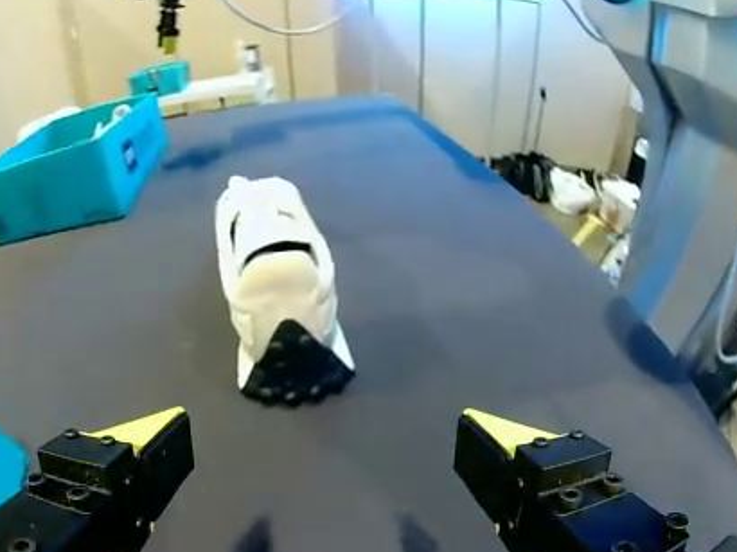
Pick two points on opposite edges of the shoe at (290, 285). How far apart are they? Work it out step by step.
Real size ~ 7.3 cm
Edge pixels: (227, 296), (333, 279)
Size in the image = sqrt((333 - 227)**2 + (296 - 279)**2) = 107 px
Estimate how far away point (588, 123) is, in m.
2.15
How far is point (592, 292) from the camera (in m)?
0.37
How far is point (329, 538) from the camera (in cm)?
19.9
